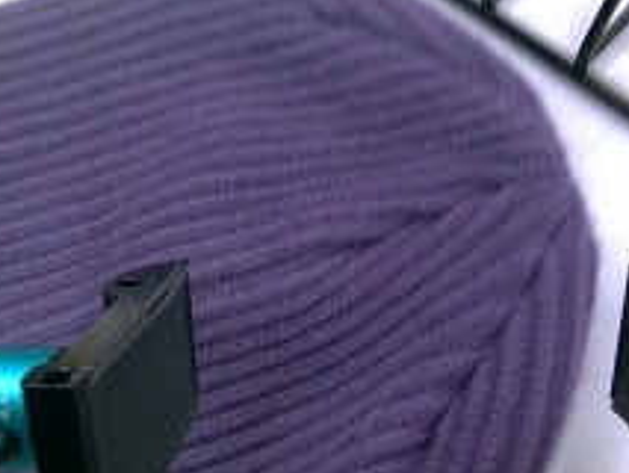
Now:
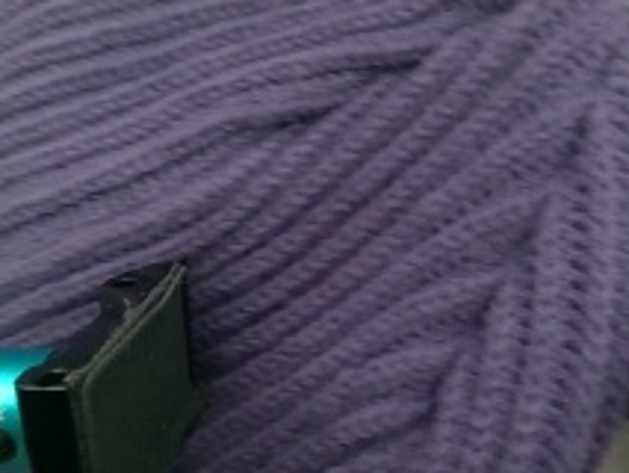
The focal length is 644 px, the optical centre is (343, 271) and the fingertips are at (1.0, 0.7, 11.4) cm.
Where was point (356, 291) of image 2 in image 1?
[389, 357]
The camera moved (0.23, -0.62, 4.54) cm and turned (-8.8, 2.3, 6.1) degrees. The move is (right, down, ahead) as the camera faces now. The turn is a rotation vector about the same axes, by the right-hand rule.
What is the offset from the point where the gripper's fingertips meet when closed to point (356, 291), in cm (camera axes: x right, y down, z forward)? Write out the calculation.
Same point in image 1: (389, 357)
Lens distortion: small
Without the rotation = (389, 357) rotated by (8.8, -2.3, -6.1) degrees = (366, 254)
Parallax in y = 254 - 291 = -37 px
Pixels from centre = 254 - 271 = -17 px
Depth = (focal length · move down - pixels from centre · move ahead) / parallax = (644 · (-0.62) - (-17) · 4.54) / (-37) = (-399.28 - (-77.18)) / (-37) = -322.1 / (-37) = 8.7 cm
Right of the camera = (x - centre x) · depth / focal length = (356 - 343) · 8.7 / 644 = 0.2 cm
Down from the camera = (y - centre y) · depth / focal length = (291 - 271) · 8.7 / 644 = 0.3 cm
Offset = (right, down, depth) - fingertips = (0.2, 0.3, 8.7) - (1.0, 0.7, 11.4) = (-0.8, -0.4, -2.7) cm
Between the fingers? maybe
